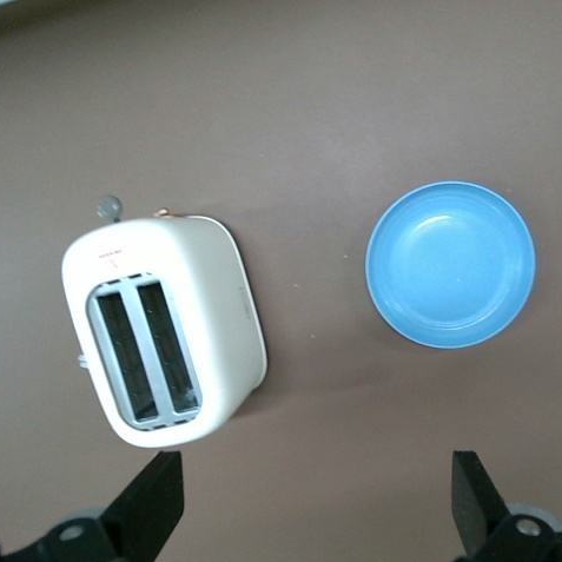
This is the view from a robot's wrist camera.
Figure out the distance from the fingertips to the blue plate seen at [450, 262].
=> 42.6 centimetres
how far the white toaster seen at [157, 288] from gripper fingers
=> 34.0 centimetres
